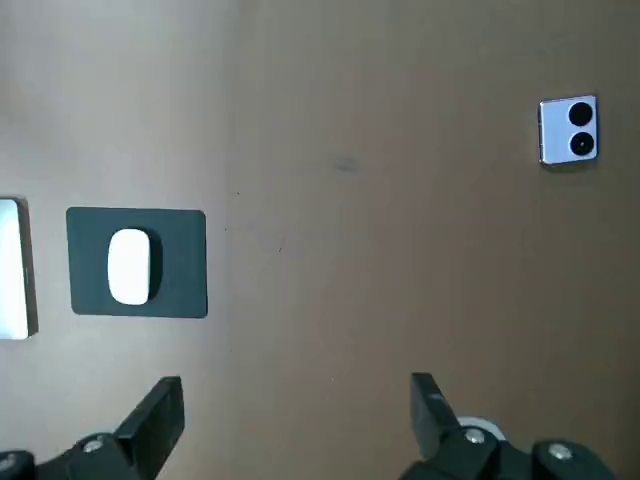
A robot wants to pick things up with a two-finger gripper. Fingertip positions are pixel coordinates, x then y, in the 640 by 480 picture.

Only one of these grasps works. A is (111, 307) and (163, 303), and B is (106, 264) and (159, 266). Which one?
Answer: B

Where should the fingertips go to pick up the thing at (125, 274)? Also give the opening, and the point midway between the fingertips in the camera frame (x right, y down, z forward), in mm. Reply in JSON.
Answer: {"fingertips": [[105, 263], [160, 267]], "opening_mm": 83, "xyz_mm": [-279, 36, 571]}

